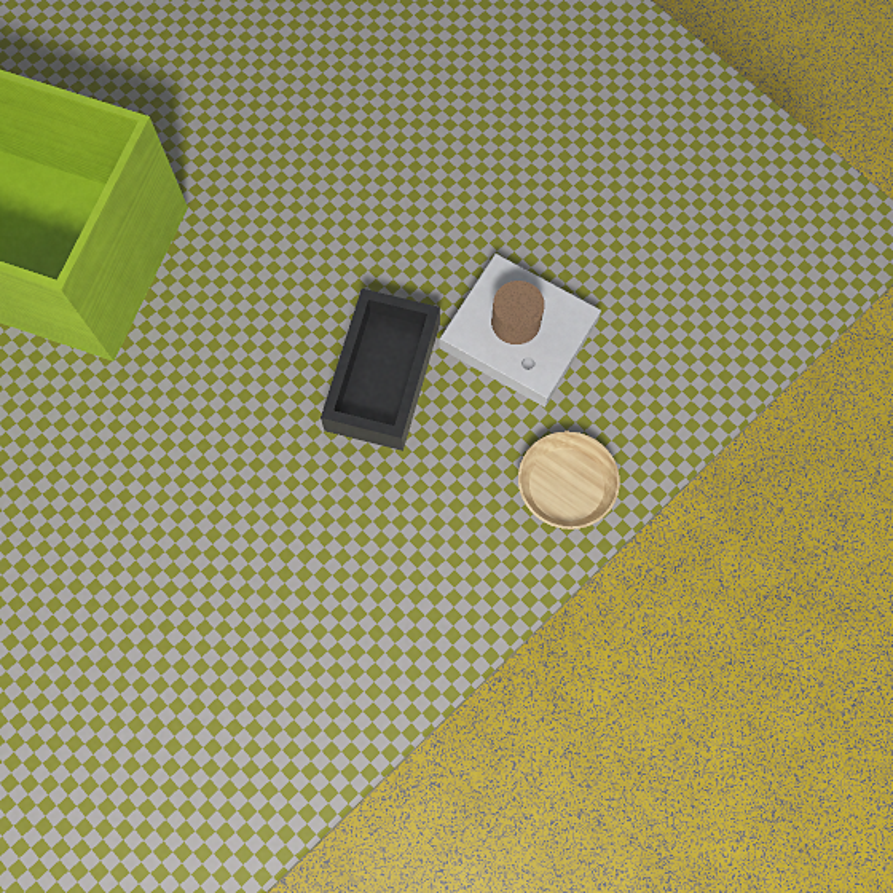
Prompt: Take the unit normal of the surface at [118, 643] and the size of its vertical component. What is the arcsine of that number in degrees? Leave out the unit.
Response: 90

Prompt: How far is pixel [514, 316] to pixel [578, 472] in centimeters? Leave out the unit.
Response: 11.3

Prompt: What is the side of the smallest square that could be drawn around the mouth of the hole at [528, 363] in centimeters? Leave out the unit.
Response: 0.9

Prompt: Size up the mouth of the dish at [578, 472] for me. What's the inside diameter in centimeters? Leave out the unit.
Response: 6.3

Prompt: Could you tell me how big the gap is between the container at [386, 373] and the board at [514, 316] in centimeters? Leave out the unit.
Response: 0.5

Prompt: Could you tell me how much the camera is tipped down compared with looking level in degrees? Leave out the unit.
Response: 72

